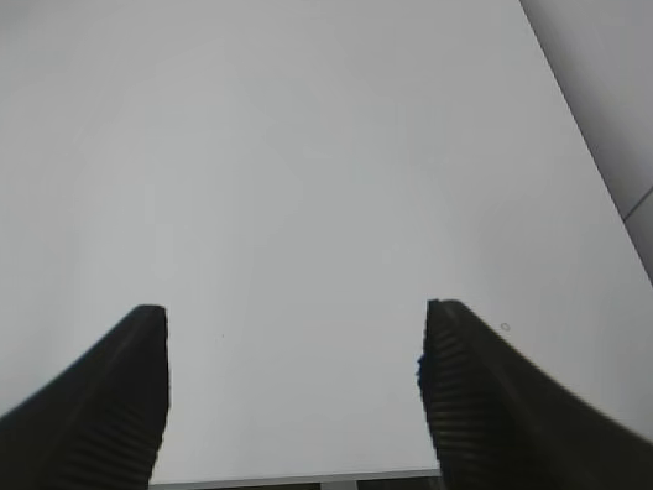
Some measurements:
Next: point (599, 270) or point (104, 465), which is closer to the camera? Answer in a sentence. Point (104, 465) is the nearer one.
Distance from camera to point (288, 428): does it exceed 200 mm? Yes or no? Yes
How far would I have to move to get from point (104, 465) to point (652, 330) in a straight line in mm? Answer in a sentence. They're about 417 mm apart.
